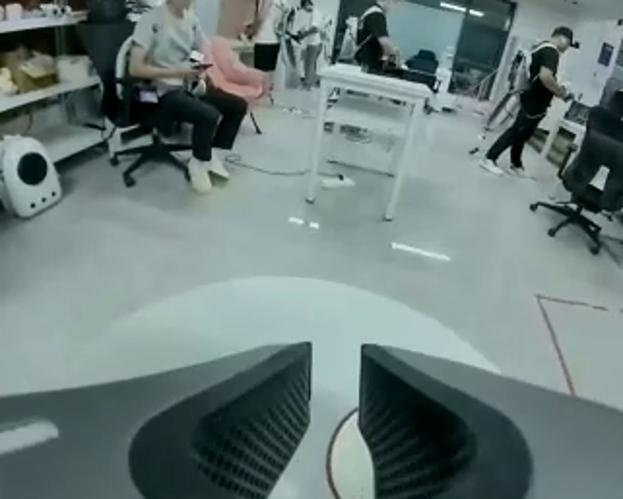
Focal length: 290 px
Which one is closer to the lens, point (119, 187) or point (484, 317), in this image? Tell me briefly. It looks like point (484, 317) is nearer.
Can you tell how far point (98, 154) is from the camera? Tell me briefly. Looks like 7.0 ft.
Please report the distance between the lens and point (466, 286). Tell me briefly. That's 4.6 ft.
depth from camera for point (237, 26)
Tell me briefly. Estimated at 12.8 ft.
Estimate how far from the lens point (68, 233) is. Tell me briefly. About 4.6 ft.
Is point (191, 45) more than 3 ft from where the picture was taken? yes
